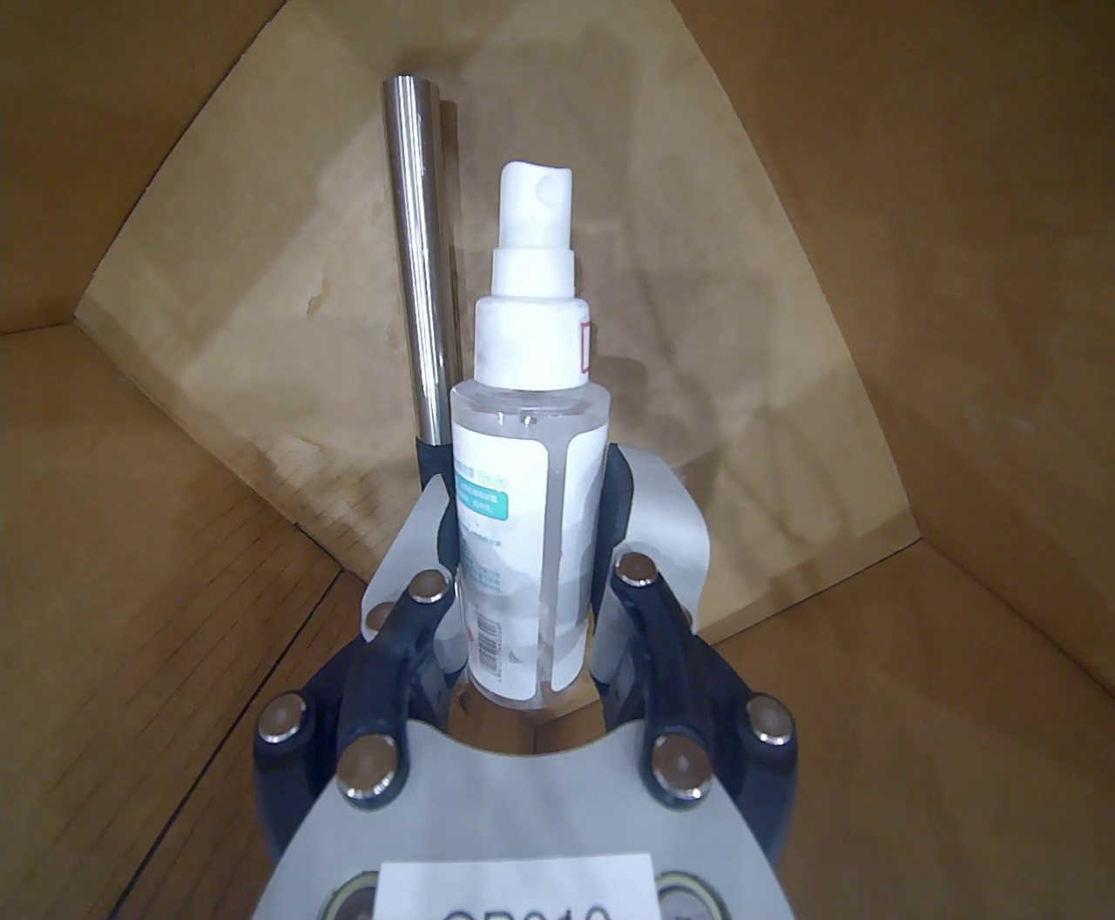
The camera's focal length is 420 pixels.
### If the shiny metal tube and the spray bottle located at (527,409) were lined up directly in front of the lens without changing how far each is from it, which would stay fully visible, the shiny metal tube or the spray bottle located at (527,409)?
The spray bottle.

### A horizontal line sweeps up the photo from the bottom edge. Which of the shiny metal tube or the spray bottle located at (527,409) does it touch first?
The spray bottle.

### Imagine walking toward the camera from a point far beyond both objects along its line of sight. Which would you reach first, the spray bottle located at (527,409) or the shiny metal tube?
The shiny metal tube.

